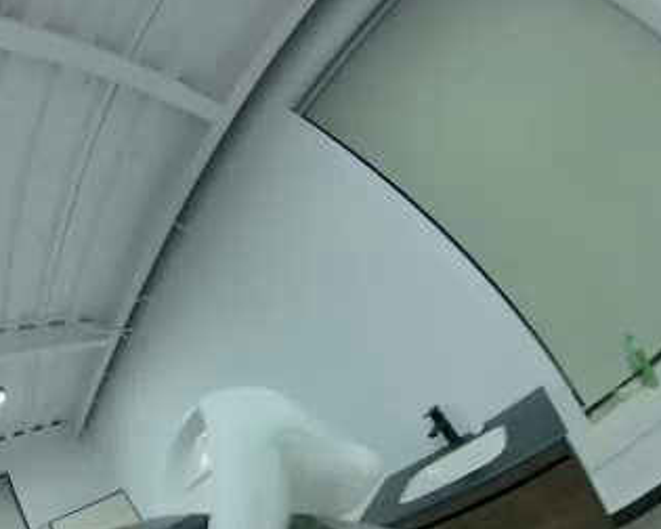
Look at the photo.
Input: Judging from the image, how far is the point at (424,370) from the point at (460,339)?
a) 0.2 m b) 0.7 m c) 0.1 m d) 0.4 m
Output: a
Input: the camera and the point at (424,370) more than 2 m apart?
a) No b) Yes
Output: a
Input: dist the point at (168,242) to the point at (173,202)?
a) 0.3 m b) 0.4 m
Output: b
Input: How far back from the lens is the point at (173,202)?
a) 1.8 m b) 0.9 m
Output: a
